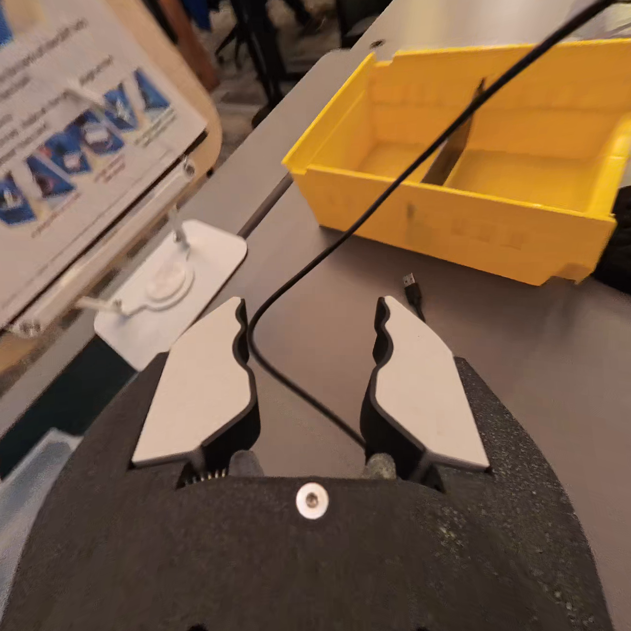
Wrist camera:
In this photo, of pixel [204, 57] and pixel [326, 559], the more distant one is pixel [204, 57].
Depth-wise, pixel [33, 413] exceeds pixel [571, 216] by 17.4 cm.
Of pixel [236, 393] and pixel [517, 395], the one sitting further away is pixel [517, 395].
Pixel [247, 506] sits 4.8 cm from the camera.
